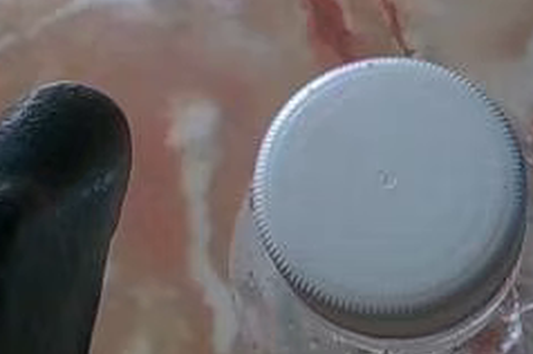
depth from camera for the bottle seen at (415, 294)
approx. 8.5 cm
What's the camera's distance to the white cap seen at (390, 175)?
approx. 9.1 cm
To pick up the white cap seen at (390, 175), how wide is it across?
approx. 2.7 cm
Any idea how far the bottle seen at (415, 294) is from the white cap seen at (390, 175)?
approx. 1.2 cm
